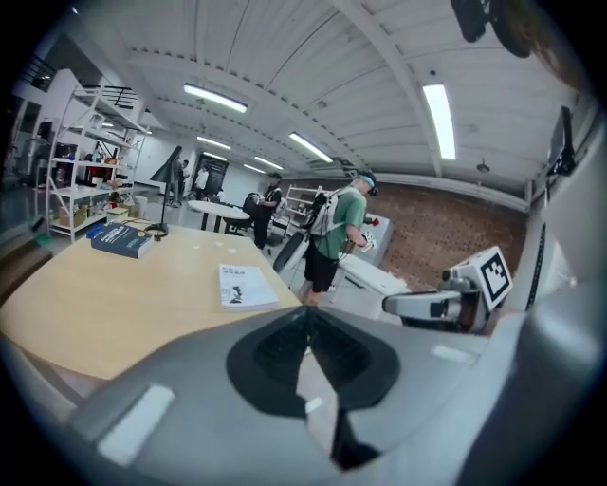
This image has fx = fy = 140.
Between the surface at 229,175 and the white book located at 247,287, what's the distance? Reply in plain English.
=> roughly 630.1 cm
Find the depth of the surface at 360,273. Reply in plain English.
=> I'd say 117.0 cm.
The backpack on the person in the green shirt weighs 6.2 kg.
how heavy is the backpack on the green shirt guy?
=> 6.2 kg
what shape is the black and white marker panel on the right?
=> Roughly square
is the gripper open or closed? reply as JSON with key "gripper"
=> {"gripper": "closed"}
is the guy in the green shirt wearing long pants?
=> No, he's wearing dark shorts.
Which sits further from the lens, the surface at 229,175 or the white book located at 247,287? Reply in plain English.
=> That's the surface at 229,175.
